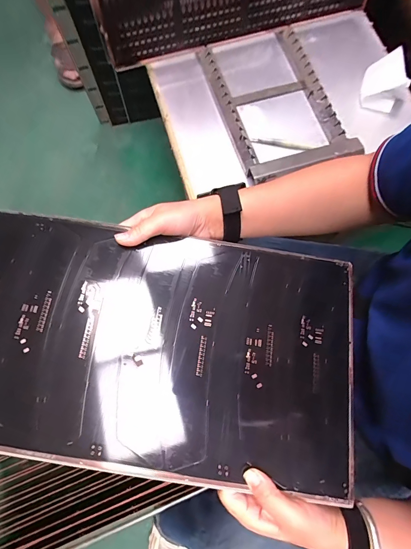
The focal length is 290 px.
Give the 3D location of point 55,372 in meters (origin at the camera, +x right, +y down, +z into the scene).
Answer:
(-0.154, 0.104, 0.284)

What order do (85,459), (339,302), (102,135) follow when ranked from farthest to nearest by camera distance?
1. (102,135)
2. (339,302)
3. (85,459)

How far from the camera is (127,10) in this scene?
0.522 meters

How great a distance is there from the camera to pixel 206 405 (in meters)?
0.282

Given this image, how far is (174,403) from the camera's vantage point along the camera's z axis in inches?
11.06

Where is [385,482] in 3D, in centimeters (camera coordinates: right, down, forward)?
(25.8, 30.2, 39.5)

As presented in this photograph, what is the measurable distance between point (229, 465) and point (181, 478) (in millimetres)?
47

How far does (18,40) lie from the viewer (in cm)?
123.4

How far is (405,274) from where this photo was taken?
292mm

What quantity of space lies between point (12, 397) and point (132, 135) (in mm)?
1117

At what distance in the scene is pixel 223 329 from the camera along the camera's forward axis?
31.3 cm

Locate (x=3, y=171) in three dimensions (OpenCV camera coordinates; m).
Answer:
(-0.880, -0.429, 1.297)

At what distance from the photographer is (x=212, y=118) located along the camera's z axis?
0.602 metres

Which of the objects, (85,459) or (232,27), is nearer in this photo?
(85,459)

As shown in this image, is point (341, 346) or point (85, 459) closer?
point (85, 459)

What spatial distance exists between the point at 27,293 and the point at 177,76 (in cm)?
51.7

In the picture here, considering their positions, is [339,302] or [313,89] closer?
[339,302]

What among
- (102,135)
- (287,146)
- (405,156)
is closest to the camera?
(405,156)

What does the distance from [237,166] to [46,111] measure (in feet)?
3.586

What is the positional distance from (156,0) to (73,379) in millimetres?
595

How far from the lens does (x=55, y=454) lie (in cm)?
25.7

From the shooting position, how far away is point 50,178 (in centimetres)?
116.6

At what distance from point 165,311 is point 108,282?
0.072 meters
